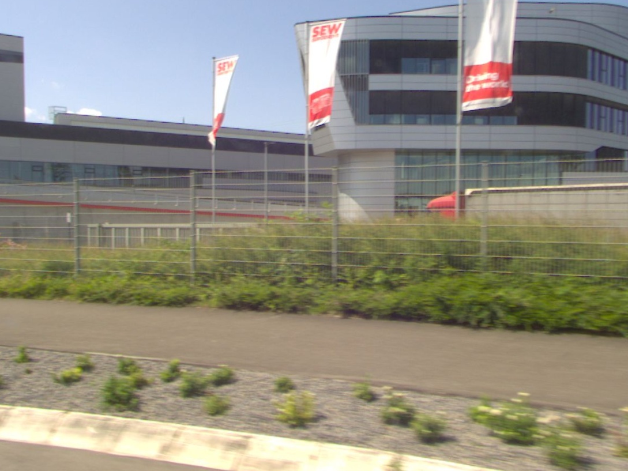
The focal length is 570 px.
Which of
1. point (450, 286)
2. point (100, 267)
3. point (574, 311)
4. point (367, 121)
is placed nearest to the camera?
point (574, 311)

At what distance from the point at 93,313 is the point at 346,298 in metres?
3.81

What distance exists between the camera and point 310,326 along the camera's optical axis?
7.37 meters

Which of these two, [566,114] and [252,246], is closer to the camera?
[252,246]

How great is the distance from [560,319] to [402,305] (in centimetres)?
191

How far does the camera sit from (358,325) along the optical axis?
7.39 metres

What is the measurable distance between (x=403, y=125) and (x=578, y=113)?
15.7m

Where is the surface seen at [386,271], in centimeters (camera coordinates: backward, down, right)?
(-861, 53, 109)

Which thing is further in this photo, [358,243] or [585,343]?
[358,243]

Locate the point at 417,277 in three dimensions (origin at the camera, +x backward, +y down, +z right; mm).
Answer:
(-8120, 571, 1476)

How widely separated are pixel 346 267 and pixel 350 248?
0.40 m

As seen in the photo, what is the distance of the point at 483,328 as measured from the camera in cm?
707

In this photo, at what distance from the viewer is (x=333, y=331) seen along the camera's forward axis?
702 cm

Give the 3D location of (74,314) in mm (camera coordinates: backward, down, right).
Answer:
(-8367, 1139, -3599)

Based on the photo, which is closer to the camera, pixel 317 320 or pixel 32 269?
pixel 317 320

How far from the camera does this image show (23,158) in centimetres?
6609

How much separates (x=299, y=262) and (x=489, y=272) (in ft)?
9.49

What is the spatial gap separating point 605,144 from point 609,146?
90cm

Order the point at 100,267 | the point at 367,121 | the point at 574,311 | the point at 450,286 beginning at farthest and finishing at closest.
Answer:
the point at 367,121 > the point at 100,267 > the point at 450,286 > the point at 574,311

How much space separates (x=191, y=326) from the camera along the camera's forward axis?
7415 mm

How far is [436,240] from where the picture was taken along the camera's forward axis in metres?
8.54

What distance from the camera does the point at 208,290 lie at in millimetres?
9214

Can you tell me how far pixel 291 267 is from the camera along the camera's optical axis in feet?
29.4
